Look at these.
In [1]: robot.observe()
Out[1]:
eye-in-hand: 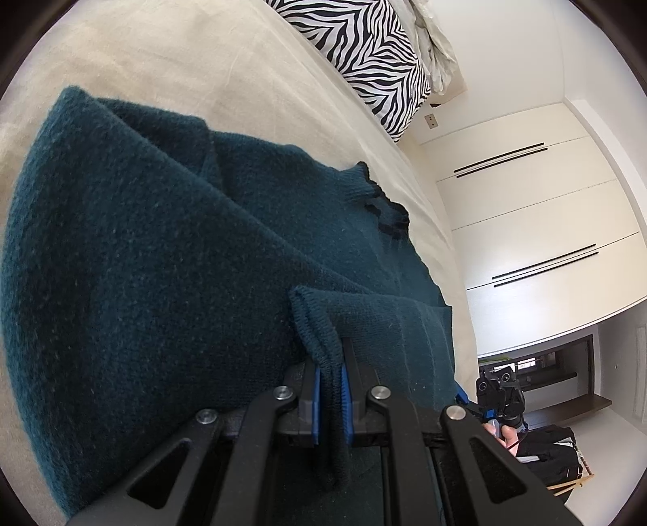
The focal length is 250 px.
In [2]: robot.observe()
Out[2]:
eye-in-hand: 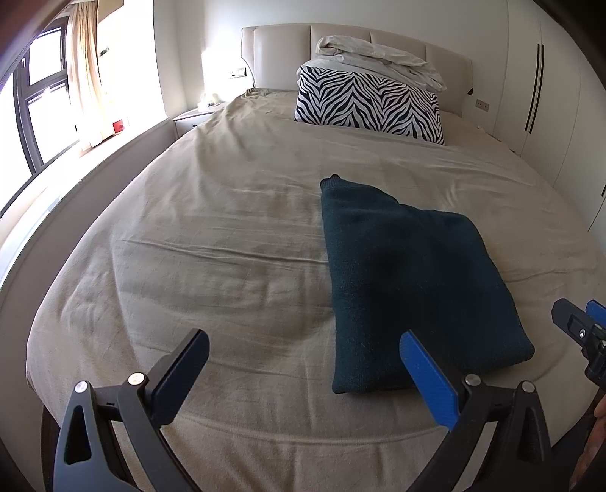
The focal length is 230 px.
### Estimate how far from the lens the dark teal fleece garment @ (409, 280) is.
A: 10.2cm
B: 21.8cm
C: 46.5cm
B

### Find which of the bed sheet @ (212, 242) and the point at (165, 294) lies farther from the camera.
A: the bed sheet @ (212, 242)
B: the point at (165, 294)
A

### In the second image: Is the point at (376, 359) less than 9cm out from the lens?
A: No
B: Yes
A

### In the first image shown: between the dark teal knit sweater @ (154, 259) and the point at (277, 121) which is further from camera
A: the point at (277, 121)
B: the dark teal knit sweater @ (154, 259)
A

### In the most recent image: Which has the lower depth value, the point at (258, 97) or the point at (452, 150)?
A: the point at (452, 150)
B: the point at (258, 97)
A

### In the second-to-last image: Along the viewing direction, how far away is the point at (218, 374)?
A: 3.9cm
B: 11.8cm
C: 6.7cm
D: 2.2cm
C

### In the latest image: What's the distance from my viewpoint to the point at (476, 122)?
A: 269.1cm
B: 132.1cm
B

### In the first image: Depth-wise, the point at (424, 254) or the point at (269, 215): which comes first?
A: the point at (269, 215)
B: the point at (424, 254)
A

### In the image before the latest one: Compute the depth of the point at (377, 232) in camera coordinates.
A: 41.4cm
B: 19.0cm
B

